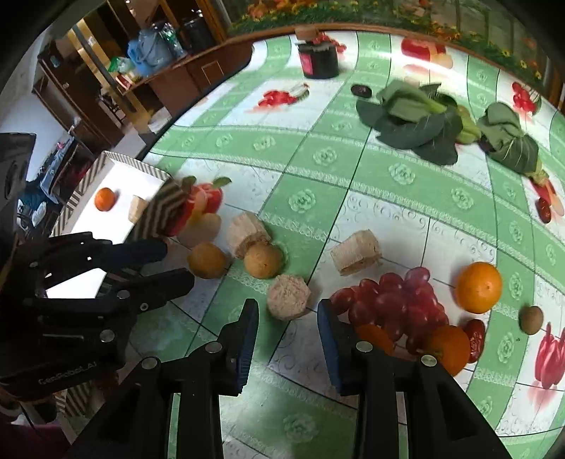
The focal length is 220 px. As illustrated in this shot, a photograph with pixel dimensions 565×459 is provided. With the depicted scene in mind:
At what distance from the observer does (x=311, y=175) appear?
175mm

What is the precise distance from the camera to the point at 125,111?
1.361 m

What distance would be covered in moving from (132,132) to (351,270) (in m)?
3.649

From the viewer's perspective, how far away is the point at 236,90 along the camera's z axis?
293 mm

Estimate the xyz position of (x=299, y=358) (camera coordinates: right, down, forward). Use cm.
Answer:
(0.9, 6.6, 12.3)

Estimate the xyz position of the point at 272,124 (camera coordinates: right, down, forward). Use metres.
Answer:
(-0.014, -0.144, 0.218)

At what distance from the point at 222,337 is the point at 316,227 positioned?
0.329ft

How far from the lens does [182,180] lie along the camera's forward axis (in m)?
0.216

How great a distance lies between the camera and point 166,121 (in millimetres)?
1326

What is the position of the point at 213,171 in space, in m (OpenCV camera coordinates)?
(-0.074, -0.082, 0.207)

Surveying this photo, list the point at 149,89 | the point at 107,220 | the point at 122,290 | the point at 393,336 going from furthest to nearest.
the point at 149,89
the point at 107,220
the point at 393,336
the point at 122,290

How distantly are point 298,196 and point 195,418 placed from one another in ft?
0.521

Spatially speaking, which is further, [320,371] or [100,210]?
[100,210]

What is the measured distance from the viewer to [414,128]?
15.1 cm

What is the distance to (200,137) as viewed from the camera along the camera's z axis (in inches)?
9.72

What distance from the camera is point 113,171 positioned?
0.842ft

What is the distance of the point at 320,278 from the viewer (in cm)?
14.0

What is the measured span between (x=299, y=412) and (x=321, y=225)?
0.423 ft

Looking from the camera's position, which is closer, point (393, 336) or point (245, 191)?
point (393, 336)

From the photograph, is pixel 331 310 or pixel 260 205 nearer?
pixel 331 310

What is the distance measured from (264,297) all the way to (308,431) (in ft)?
0.320

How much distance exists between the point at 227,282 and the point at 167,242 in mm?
81

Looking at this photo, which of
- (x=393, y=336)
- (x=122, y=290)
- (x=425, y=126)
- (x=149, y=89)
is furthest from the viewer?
(x=149, y=89)
